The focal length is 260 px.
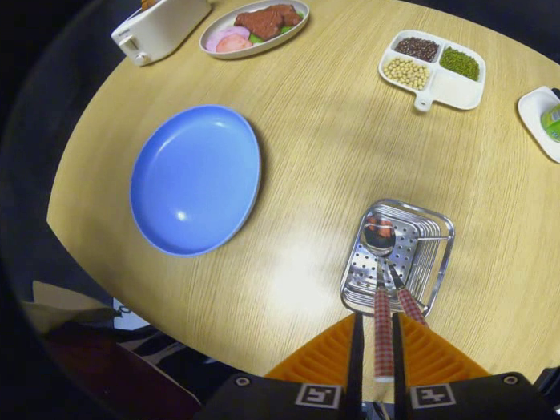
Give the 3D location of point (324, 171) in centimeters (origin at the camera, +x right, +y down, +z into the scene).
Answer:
(5.0, -5.1, 30.2)

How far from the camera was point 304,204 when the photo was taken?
30.1 centimetres

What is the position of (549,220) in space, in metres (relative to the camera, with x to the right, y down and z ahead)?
(0.351, 0.016, 0.211)

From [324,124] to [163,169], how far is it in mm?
234

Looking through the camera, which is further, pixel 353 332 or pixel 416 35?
pixel 416 35

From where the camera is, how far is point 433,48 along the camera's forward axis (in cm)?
27.4

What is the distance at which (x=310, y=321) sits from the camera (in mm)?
281

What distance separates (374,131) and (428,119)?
7.6 centimetres

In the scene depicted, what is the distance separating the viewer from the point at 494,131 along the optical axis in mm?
249

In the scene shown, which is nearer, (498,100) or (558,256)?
(558,256)

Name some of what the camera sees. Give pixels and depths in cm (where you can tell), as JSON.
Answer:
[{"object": "spoon", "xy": [381, 264]}, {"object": "table", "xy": [340, 152], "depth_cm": 30.0}, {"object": "blue plate", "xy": [195, 181], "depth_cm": 33.3}, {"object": "toaster", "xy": [163, 22]}, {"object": "food dish", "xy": [253, 28]}, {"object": "small white tray", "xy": [537, 117], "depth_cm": 22.4}]

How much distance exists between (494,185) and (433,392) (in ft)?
1.01

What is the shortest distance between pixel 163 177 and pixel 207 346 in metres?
0.26

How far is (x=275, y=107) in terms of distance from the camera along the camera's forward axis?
331mm

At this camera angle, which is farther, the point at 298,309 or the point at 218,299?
the point at 218,299

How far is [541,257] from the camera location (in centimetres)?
21.0

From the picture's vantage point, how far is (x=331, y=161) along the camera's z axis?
11.86 inches

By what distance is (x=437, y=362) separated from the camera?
0.240 ft
